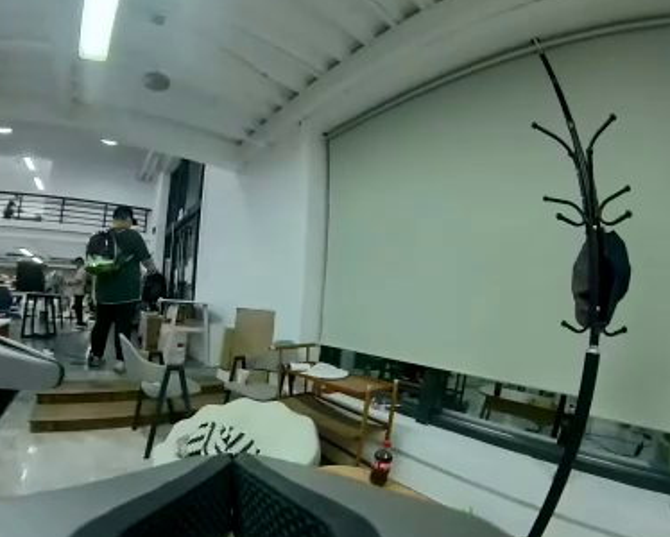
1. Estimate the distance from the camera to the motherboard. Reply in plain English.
I don't see the motherboard anywhere in the frame.
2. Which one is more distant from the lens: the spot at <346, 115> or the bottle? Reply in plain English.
Measured from the camera, the farther of the spot at <346, 115> and the bottle is the spot at <346, 115>.
